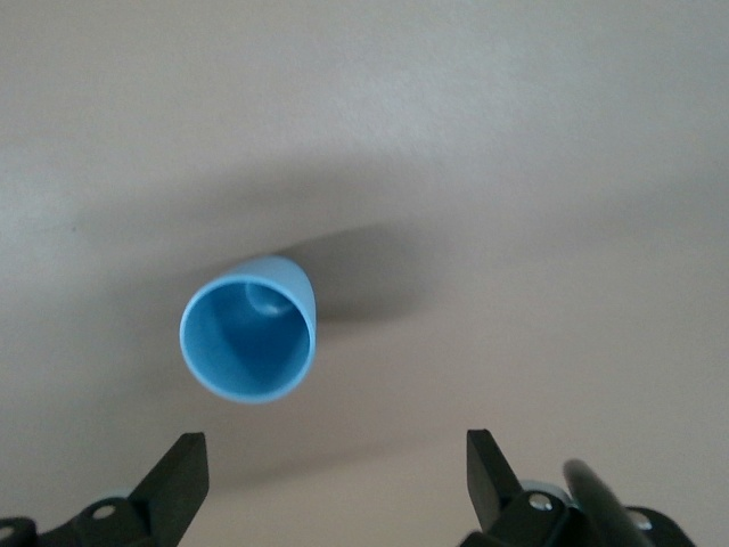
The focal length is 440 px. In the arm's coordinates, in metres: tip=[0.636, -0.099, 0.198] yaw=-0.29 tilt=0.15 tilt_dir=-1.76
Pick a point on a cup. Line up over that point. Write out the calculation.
Cup: at (248, 331)
Spot straight below the gripper: (347, 283)
Offset right in the image ~ -0.076 m
Offset up in the image ~ -0.029 m
Image right, in the arm's axes = (cos(yaw), sin(yaw)) = (cos(-0.29), sin(-0.29)) = (0.958, -0.286)
Image up, in the arm's axes = (-sin(yaw), cos(yaw)) = (0.286, 0.958)
Move = offset right * image right + offset up * image up = -0.076 * (0.958, -0.286) + (-0.029) * (0.286, 0.958) = (-0.081, -0.006) m
New position = tip + move = (0.636, -0.099) + (-0.081, -0.006) = (0.555, -0.105) m
Distance to move = sqrt((-0.081)**2 + (-0.006)**2) = 0.081 m
Lined up already (within 0.02 m)? 0.081 >= 0.02, so no
